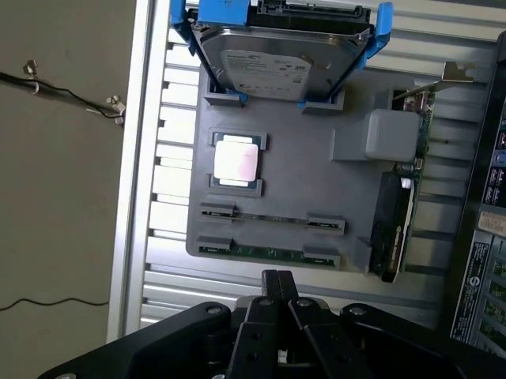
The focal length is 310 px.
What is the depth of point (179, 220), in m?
0.340
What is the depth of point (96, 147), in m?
1.157
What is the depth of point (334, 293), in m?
0.341
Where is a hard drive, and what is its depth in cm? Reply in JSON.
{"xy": [271, 49], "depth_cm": 18.7}
